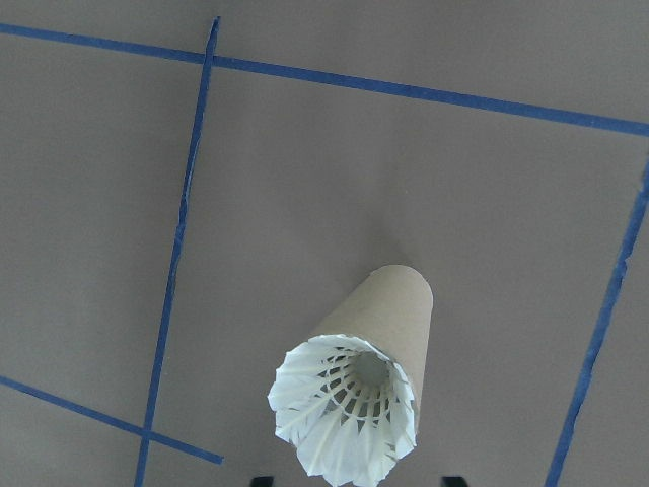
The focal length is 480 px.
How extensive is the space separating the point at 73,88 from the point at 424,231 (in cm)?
39.0

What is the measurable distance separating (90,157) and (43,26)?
0.147m

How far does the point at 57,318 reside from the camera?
1.744 ft

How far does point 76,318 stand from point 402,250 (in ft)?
1.193

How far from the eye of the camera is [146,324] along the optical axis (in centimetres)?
50.4

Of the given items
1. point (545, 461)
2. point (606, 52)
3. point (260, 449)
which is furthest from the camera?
point (260, 449)

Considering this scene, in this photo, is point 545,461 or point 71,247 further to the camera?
point 71,247

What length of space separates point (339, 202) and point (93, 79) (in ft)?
0.945

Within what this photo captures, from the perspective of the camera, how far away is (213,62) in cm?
45.6

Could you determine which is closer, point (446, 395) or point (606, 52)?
point (606, 52)

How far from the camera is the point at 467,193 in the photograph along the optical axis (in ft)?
1.346

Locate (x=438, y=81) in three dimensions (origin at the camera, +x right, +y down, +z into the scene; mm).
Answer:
(98, -146, 407)

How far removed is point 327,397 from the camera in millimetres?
275

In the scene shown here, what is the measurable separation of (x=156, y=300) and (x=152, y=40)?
10.29 inches

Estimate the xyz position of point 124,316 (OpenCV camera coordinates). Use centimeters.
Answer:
(-21.4, 6.8, 51.0)

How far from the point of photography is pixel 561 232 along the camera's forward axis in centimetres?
39.5

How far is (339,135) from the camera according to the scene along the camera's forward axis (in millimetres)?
433

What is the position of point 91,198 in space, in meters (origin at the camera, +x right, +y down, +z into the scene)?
(-0.246, -0.057, 0.505)

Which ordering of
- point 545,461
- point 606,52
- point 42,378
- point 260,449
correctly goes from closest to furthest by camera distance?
point 606,52 < point 545,461 < point 260,449 < point 42,378

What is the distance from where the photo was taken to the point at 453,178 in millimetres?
412

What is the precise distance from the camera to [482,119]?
402 millimetres

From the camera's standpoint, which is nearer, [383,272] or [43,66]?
[383,272]

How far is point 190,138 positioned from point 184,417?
28.9cm
